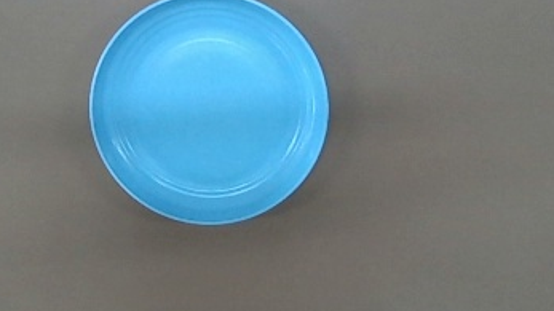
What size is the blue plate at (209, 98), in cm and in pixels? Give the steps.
Physical span ≈ 19.5 cm
Edges: (125, 24), (292, 191)
Span in the image = √((292 − 125)² + (191 − 24)²) = 236 px
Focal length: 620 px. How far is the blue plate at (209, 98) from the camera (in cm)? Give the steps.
Depth = focal length × physical span ÷ span in the image = 620 × 19.5 ÷ 236 = 51.2 cm
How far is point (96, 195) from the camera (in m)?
0.552
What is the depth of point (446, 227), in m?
0.551
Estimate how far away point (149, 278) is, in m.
0.569
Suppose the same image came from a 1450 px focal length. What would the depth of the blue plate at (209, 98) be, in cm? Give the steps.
Depth = focal length × physical span ÷ span in the image = 1450 × 19.5 ÷ 236 = 119.8 cm
